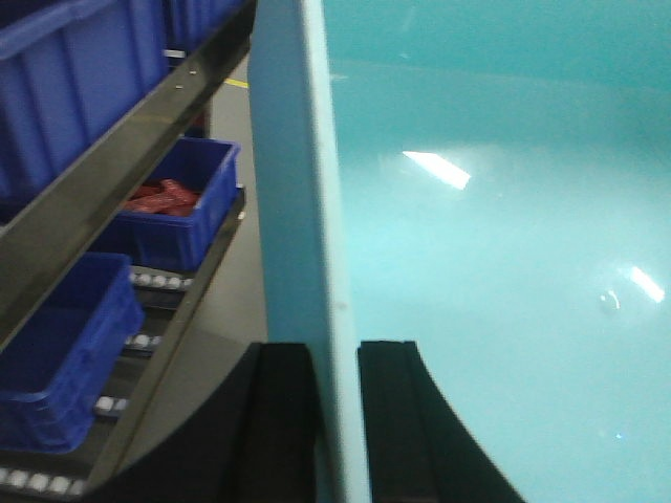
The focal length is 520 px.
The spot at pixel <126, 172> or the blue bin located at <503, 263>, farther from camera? Between the blue bin located at <503, 263> and the spot at pixel <126, 172>, the one that lies farther from the camera is the spot at pixel <126, 172>.
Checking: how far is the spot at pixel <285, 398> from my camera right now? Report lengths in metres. The spot at pixel <285, 398> is at a depth of 0.095 m.
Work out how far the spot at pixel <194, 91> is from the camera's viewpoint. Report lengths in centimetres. The estimated depth of the spot at pixel <194, 91> from the camera is 81.0 cm.
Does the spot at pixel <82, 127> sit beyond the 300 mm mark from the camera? Yes
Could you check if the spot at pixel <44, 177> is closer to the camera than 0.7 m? Yes
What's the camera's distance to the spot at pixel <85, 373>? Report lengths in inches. The z-distance from the camera to the spot at pixel <85, 373> is 34.8 in.
